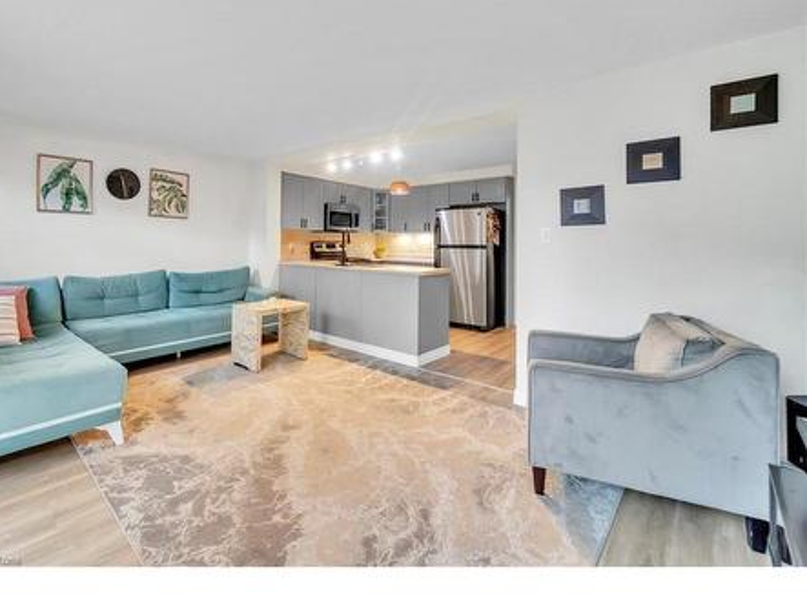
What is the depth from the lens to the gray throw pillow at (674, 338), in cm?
163.6
